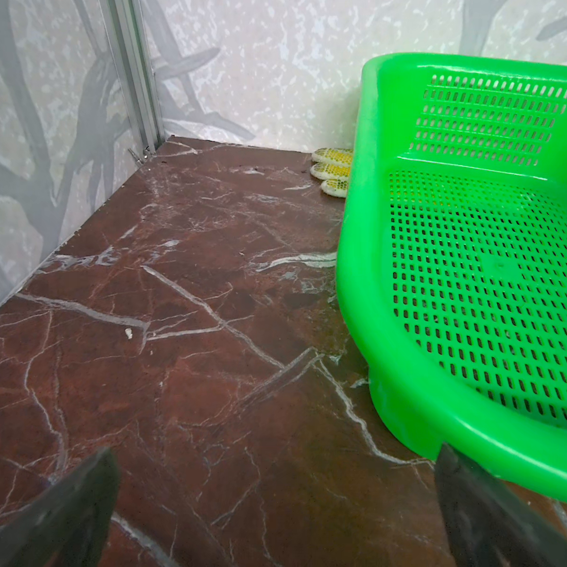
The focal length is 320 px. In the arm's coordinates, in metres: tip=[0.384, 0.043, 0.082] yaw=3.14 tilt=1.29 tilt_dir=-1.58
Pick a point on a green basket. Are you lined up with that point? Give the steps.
Green basket: pixel (533, 262)
Going straight down, the gripper lands at: (270, 525)
Gap right in the picture: about 0.218 m
Gap up in the picture: about 0.168 m
Picture right, in the arm's axes = (cos(yaw), sin(yaw)) = (cos(3.14), sin(3.14)) = (-1.000, 0.002)
Picture up, in the arm's axes = (-sin(yaw), cos(yaw)) = (-0.002, -1.000)
Move = gap right * picture right + gap up * picture up = 0.218 * (-1.000, 0.002) + 0.168 * (-0.002, -1.000) = (-0.218, -0.168) m
Goal = tip + move = (0.384, 0.043) + (-0.218, -0.168) = (0.166, -0.125) m
Distance to move = sqrt((-0.218)^2 + (-0.168)^2) = 0.275 m
Lined up (within 0.02 m)? 0.275 >= 0.02, so no
